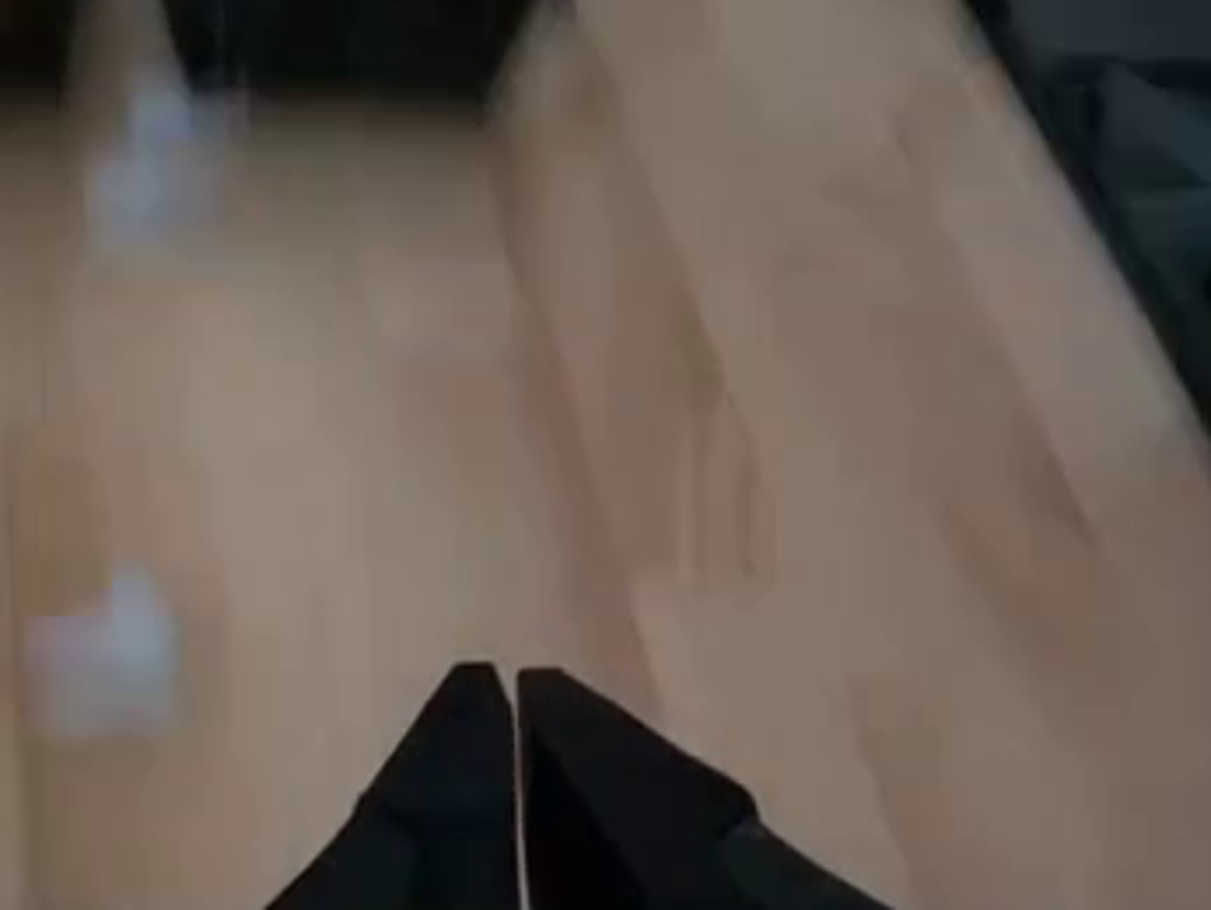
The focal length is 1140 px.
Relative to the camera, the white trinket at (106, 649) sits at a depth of 0.240 metres.
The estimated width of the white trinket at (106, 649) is 0.031 metres.
